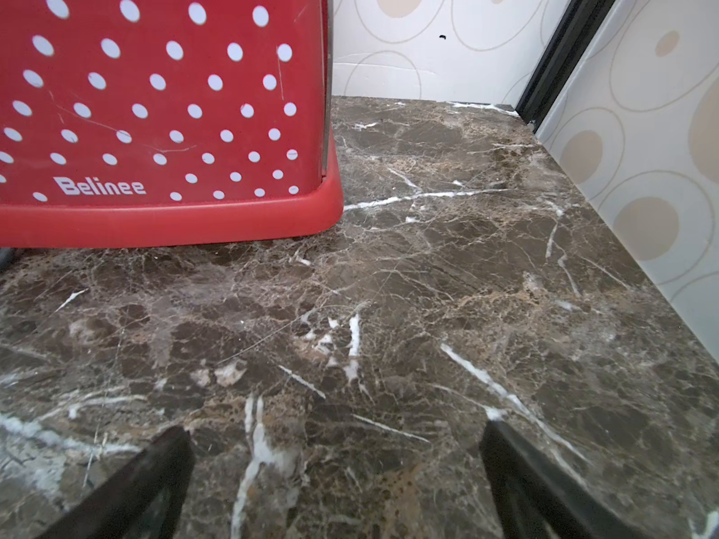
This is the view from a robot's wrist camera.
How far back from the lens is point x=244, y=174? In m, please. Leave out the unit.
0.167
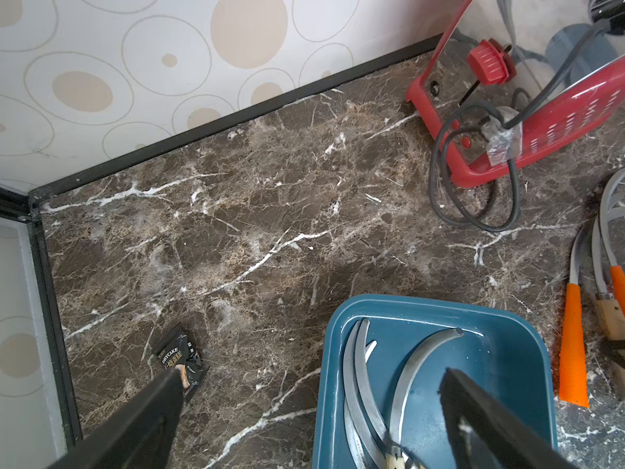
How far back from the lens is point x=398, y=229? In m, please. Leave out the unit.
0.388
